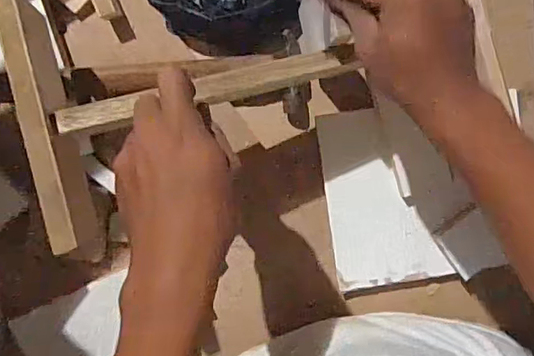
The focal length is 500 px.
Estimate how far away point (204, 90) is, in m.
0.413
